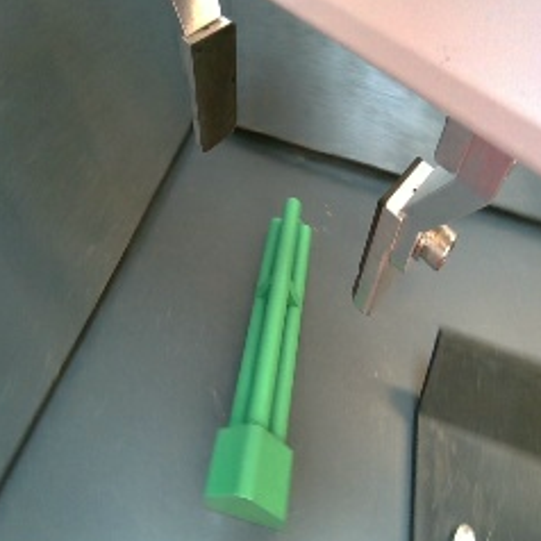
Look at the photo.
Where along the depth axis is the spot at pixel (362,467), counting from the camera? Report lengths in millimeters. Approx. 199 millimeters.
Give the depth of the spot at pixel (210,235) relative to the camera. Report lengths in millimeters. Approx. 266 millimeters.
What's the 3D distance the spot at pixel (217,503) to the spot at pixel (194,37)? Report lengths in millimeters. Approx. 154 millimeters.
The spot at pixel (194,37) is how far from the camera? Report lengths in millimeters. Approx. 125 millimeters.
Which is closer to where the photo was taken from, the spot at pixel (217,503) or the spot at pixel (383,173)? The spot at pixel (217,503).
